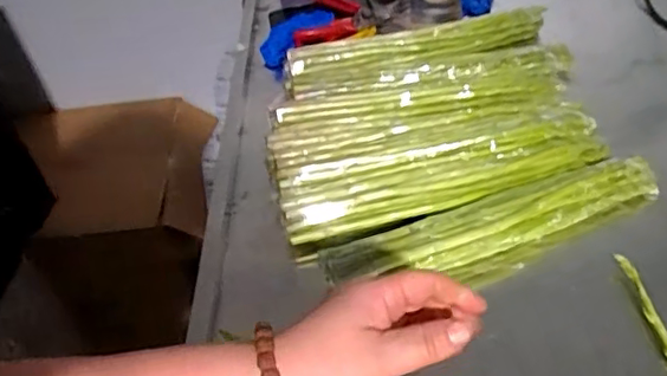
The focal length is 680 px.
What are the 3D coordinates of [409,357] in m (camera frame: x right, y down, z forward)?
(0.042, 0.093, 0.372)

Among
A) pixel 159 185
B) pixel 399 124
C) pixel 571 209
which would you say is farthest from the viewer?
pixel 159 185

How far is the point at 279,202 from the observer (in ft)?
2.444

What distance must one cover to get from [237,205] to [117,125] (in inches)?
24.90

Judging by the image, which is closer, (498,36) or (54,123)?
(498,36)

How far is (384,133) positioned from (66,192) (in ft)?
2.509

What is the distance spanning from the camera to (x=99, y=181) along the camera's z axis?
4.287 feet

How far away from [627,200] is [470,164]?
16.7cm

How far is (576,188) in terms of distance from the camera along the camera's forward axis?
0.700m

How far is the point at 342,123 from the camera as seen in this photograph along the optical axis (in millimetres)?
826

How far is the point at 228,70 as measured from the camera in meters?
1.031

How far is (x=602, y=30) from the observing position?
1.165m

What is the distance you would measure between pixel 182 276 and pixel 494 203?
0.567 metres

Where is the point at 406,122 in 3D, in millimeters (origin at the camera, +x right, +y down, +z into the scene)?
(87, -78, 811)

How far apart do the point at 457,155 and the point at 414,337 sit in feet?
1.329

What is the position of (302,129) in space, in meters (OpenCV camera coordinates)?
(-0.038, -0.070, 0.816)

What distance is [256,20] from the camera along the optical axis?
1183mm

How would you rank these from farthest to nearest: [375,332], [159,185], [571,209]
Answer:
[159,185], [571,209], [375,332]

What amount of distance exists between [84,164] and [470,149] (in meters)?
0.839

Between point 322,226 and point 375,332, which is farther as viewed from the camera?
point 322,226

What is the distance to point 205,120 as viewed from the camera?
1349 mm

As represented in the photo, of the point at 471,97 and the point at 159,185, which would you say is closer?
the point at 471,97

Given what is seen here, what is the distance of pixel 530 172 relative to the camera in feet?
2.423
